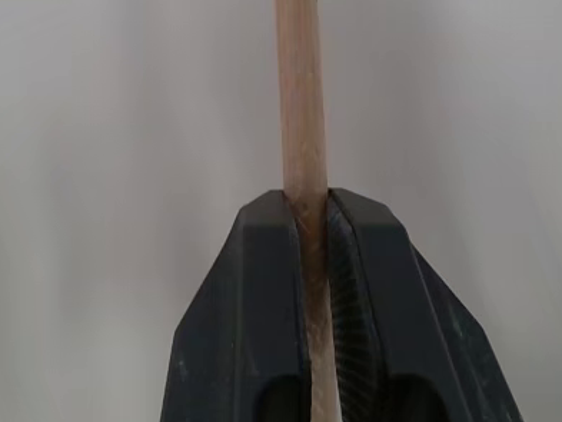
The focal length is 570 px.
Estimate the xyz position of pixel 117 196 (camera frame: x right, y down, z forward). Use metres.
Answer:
(-0.038, -0.003, 0.129)

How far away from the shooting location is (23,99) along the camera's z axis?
13.3cm

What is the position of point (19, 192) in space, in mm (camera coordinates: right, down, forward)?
(-60, -4, 128)

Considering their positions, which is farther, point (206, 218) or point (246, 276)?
point (206, 218)

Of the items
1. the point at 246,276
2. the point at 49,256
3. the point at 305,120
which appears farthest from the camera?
the point at 49,256

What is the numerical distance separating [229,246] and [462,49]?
0.092 meters

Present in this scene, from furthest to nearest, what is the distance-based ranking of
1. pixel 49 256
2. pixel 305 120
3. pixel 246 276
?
1. pixel 49 256
2. pixel 305 120
3. pixel 246 276

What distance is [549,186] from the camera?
0.135m

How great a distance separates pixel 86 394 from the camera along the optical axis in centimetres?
11.8

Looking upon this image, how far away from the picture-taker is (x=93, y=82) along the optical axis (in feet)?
0.442

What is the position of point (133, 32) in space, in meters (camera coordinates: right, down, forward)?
(-0.037, -0.045, 0.138)

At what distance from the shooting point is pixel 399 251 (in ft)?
0.245

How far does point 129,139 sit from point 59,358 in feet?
0.167

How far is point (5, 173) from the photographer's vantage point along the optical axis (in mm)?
128

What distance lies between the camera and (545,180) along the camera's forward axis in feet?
0.443

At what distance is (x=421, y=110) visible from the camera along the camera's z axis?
0.134 m

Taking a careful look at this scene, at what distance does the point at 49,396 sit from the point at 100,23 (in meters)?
0.088

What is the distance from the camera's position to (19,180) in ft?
0.420

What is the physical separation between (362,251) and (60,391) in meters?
0.078

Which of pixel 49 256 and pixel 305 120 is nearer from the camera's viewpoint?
pixel 305 120

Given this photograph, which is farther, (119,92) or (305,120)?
(119,92)

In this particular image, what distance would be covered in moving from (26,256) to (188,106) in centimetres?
5.0

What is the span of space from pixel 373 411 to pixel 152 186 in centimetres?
8.1
